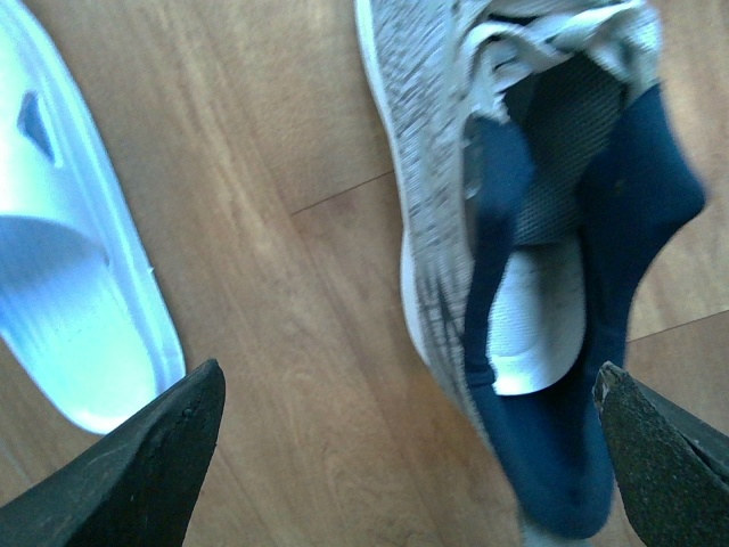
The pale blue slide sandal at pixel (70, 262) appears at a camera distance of 23 cm.
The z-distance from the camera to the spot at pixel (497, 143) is 11 cm.
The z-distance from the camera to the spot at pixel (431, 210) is 15 cm.
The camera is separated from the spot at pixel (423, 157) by 15 cm.
